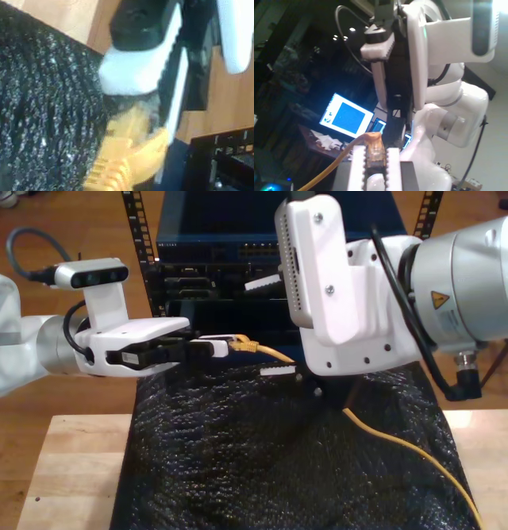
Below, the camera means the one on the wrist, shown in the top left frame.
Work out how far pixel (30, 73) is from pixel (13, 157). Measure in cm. 7.5 cm
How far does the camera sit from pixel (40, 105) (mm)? 547 mm
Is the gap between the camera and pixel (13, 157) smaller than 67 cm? yes
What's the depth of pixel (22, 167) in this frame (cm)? 53.1 cm
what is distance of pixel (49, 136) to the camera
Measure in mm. 550 mm
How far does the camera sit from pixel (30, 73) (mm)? 546 mm
